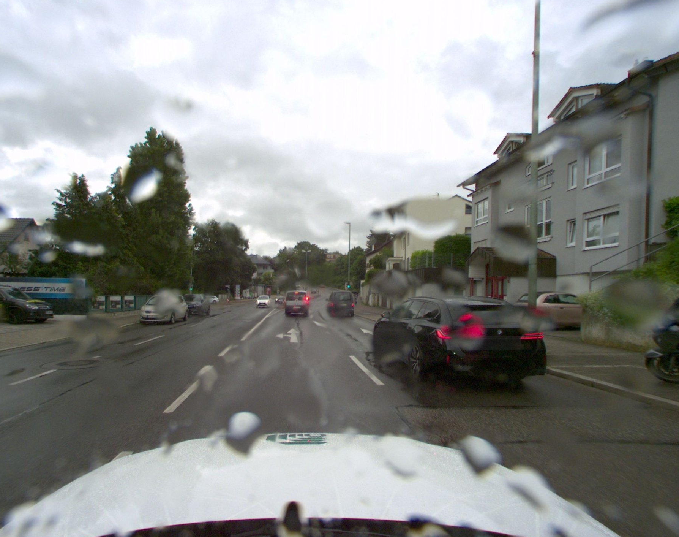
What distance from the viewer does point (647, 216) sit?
16.1 meters

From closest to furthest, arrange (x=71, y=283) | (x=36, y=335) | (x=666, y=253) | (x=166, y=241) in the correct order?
(x=666, y=253) → (x=36, y=335) → (x=71, y=283) → (x=166, y=241)

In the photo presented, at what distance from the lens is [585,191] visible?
18.6 metres

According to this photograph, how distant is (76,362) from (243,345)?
14.5 feet

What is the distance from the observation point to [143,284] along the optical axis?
2425cm

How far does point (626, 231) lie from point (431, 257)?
1478 cm

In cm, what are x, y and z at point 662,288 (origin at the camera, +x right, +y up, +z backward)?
(762, -52, -997)

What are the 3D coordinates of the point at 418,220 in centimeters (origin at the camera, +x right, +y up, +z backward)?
(765, 469, -3932)

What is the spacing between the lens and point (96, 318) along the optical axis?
17.9 meters

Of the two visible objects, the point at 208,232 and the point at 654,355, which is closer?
the point at 654,355

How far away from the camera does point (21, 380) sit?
5853 millimetres

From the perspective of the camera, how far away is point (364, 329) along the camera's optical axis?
16.1 meters

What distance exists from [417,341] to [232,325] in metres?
14.3

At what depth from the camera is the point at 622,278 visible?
11.2m

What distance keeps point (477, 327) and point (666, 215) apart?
48.2 ft

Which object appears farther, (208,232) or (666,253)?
(208,232)

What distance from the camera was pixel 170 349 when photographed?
9.95 meters

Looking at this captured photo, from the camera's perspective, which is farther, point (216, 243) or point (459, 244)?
point (216, 243)

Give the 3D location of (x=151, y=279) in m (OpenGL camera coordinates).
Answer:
(-13.98, -0.80, -25.58)

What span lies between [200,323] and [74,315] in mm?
6298

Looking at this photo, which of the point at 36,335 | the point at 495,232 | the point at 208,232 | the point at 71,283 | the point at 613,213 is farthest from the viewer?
the point at 208,232

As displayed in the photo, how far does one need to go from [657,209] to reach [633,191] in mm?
1044

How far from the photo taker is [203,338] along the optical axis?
12393 mm
